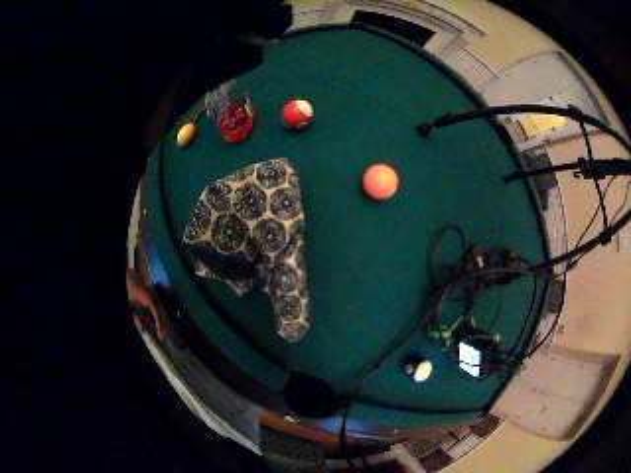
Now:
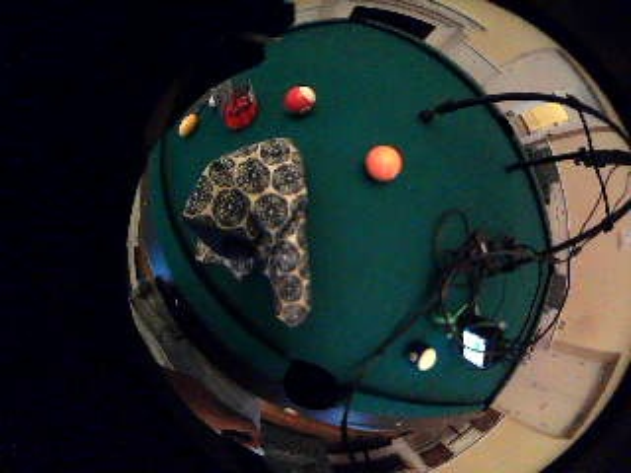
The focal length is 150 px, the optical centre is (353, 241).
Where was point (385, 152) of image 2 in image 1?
[383, 171]
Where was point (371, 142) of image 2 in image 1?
[369, 158]
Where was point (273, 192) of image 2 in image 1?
[270, 217]
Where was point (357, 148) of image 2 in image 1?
[355, 165]
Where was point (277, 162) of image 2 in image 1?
[273, 185]
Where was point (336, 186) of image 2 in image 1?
[333, 204]
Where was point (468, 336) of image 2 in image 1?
[464, 348]
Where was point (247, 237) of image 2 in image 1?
[246, 259]
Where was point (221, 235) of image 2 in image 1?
[221, 259]
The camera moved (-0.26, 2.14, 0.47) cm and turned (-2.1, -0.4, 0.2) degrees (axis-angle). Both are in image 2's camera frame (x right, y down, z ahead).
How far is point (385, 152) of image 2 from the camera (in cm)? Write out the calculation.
Same point in image 1: (383, 171)
Lens distortion: too large to triangulate
Depth ≈ 20.5 cm
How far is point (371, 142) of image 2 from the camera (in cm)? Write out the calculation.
Same point in image 1: (369, 158)
Lens distortion: too large to triangulate
Depth ≈ 25.6 cm
